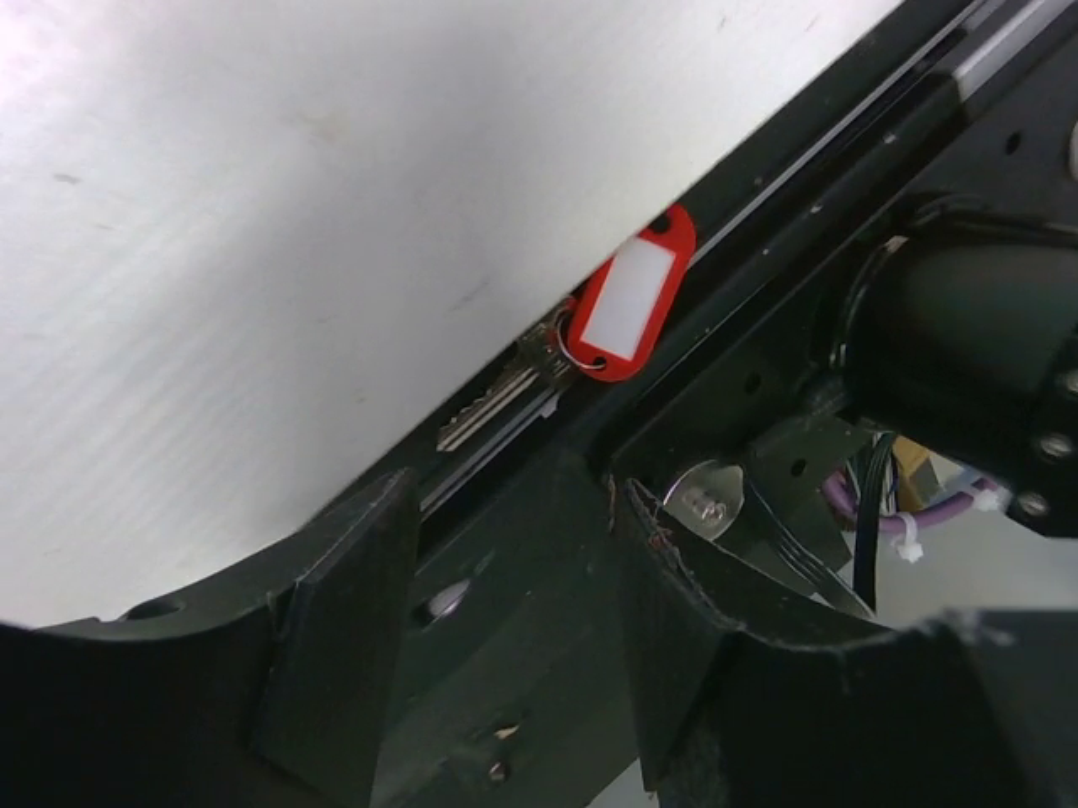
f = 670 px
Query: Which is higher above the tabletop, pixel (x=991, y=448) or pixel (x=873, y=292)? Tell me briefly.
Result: Pixel (x=991, y=448) is higher.
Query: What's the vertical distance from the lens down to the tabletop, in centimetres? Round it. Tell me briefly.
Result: It's 13 cm up.
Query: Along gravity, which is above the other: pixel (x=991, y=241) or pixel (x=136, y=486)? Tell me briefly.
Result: Pixel (x=991, y=241) is higher.
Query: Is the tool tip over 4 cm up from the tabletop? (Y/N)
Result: N.
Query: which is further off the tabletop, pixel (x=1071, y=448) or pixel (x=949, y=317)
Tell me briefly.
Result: Pixel (x=1071, y=448) is higher.
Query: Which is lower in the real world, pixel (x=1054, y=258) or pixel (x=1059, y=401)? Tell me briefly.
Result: Pixel (x=1054, y=258) is lower.
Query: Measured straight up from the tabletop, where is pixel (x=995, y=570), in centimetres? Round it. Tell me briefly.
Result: It's 0 cm up.
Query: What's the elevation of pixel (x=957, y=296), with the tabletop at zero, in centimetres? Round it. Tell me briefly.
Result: It's 4 cm up.
